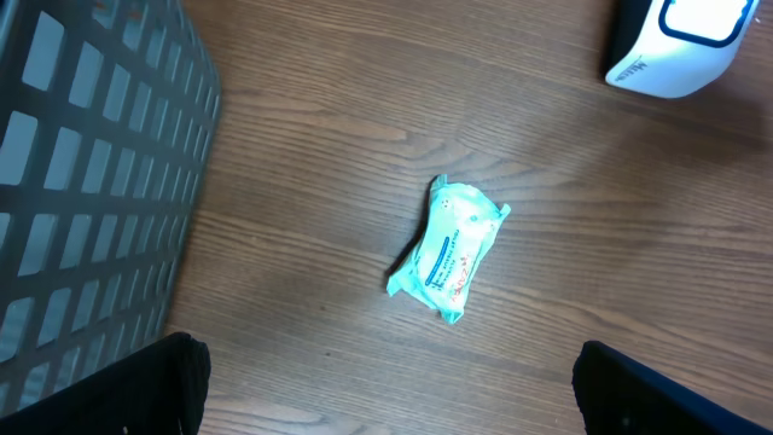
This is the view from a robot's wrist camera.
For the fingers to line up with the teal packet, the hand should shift 4 centimeters to the right.
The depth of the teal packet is 35 centimeters.
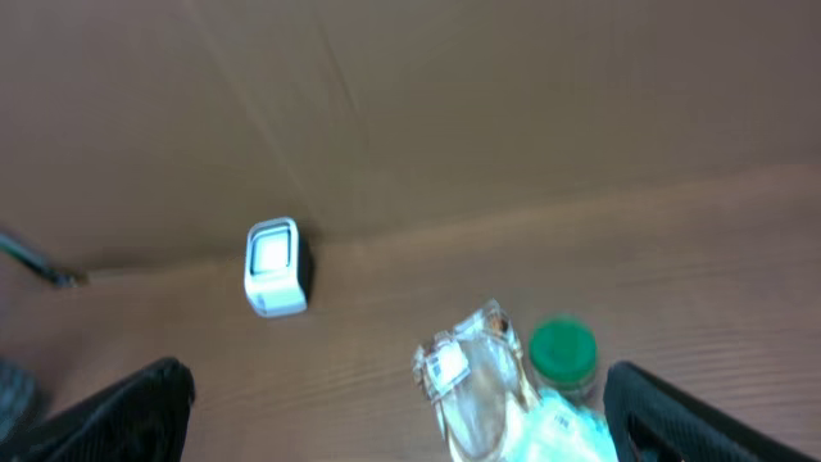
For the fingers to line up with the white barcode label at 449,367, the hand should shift 5 centimeters to the right.
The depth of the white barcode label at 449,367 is 49 centimeters.
